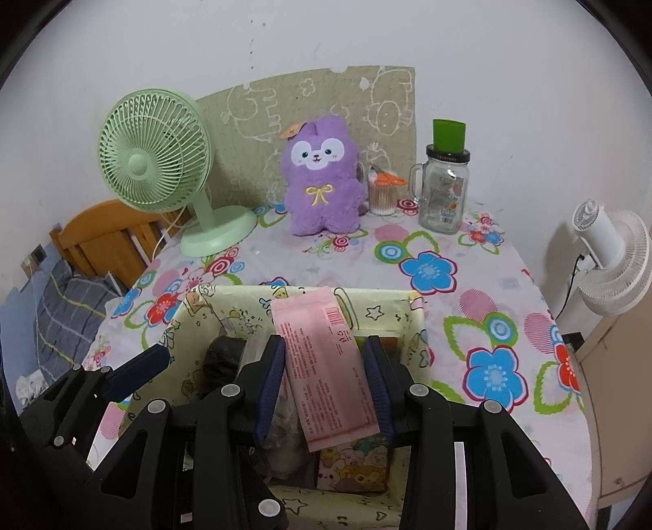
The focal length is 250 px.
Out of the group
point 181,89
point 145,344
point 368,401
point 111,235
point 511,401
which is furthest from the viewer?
point 111,235

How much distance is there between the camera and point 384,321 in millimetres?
181

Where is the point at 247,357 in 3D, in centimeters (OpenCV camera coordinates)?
(-5.9, 6.1, 18.1)

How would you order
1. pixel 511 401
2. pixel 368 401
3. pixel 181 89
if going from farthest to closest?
pixel 181 89 → pixel 511 401 → pixel 368 401

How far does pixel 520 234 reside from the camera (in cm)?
49.8

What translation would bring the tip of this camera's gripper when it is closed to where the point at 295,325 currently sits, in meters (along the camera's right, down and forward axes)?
(-0.016, -0.012, 0.003)

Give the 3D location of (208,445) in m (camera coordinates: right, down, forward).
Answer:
(-0.031, 0.045, 0.052)

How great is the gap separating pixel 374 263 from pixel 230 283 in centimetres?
21.5

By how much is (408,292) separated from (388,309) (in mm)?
18

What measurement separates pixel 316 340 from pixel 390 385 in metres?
0.052

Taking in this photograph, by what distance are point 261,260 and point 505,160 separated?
544 millimetres

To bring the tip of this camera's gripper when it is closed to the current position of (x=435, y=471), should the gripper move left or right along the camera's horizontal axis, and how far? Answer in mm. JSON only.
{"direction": "right", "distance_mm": 26}

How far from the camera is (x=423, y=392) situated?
2.96 inches

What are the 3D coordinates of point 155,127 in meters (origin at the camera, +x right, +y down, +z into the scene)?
(-0.229, -0.205, 0.236)

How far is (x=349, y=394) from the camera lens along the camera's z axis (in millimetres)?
106

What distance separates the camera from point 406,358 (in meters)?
0.155

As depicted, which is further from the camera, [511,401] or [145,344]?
[145,344]

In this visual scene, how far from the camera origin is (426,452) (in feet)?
0.166

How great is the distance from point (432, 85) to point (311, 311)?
474mm

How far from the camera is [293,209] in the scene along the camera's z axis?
16.05 inches

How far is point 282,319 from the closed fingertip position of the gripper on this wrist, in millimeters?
29

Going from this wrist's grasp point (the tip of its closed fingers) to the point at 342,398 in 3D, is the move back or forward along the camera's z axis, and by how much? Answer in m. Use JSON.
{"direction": "back", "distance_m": 0.024}

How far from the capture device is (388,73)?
0.332 m

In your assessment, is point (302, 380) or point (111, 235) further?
point (111, 235)

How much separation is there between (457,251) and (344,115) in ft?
1.052

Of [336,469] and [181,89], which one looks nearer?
[336,469]

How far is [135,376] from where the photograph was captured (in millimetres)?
110
